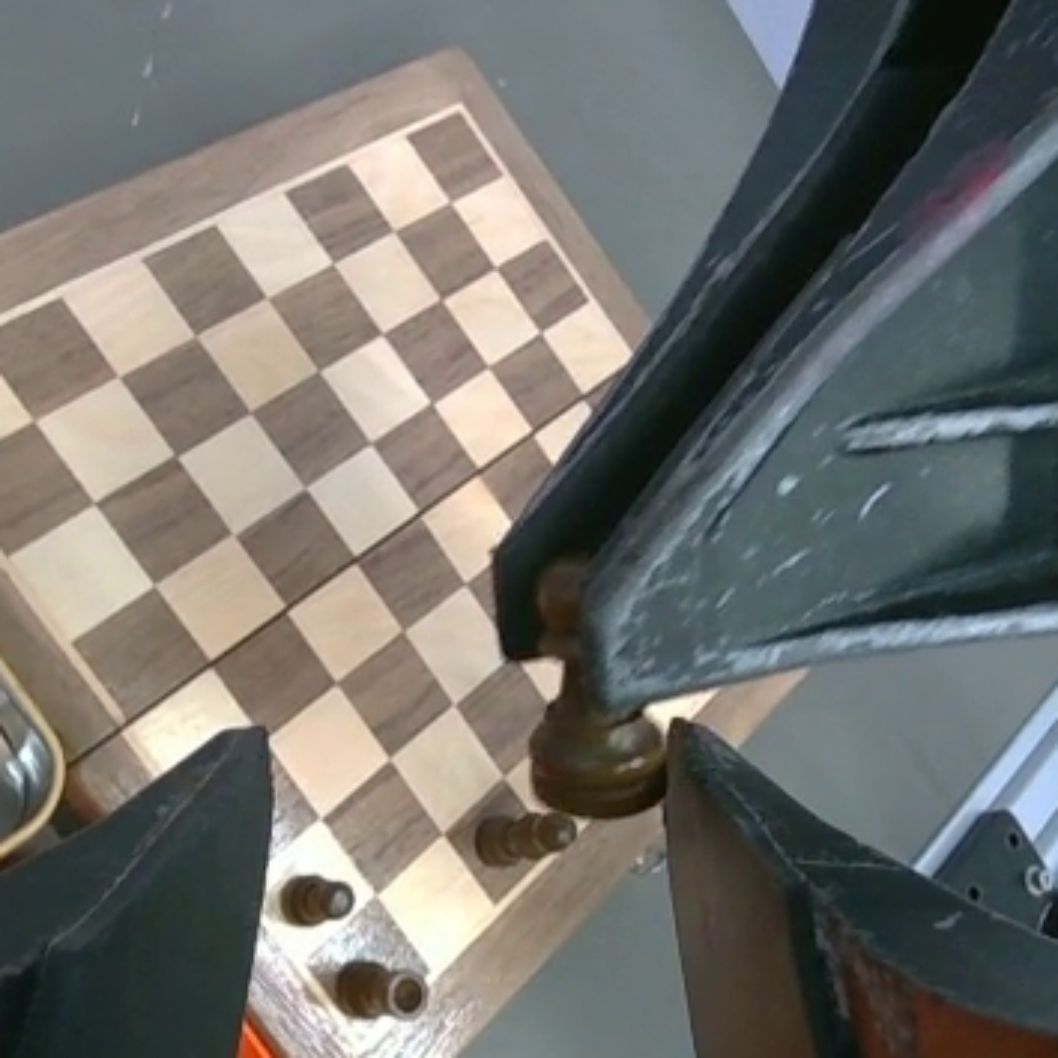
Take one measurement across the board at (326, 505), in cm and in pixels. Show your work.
True size ~ 26.7 cm
Opposite edges: (159, 227), (575, 919)
Apparent size = sqrt((575 - 159)**2 + (919 - 227)**2) = 807 px
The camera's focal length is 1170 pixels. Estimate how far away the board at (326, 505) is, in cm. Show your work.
Distance from the camera = focal length * true size / apparent size = 1170 * 26.7 / 807 = 38.7 cm
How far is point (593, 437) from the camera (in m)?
0.126
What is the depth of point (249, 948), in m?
0.135
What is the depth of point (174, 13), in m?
0.429
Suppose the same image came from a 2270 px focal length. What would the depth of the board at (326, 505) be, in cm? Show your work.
Distance from the camera = focal length * true size / apparent size = 2270 * 26.7 / 807 = 75.1 cm
